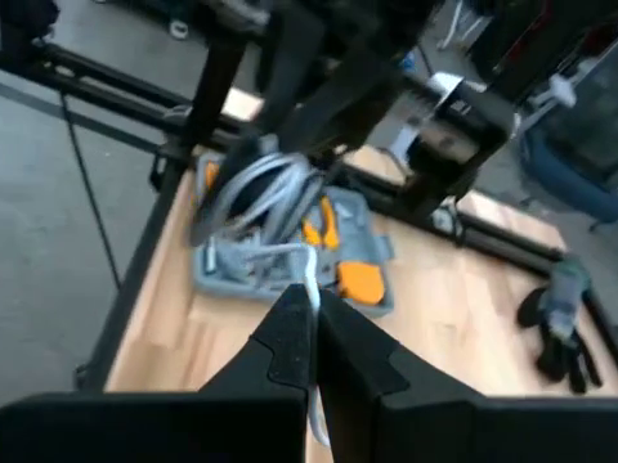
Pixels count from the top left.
From the point at (612, 156), how far is the point at (336, 91)? [millimetres]
About 2503 mm
Now find how far the point at (527, 432) is from the point at (292, 178). [millimetres]
About 125 mm
I'd like the distance from the camera to the point at (245, 106). [millimetres]
About 677 mm
the point at (612, 156) further from lens than the point at (555, 404)
Reply YES or NO.
YES
Report the depth value at the point at (34, 211). [millimetres]
About 1185 mm
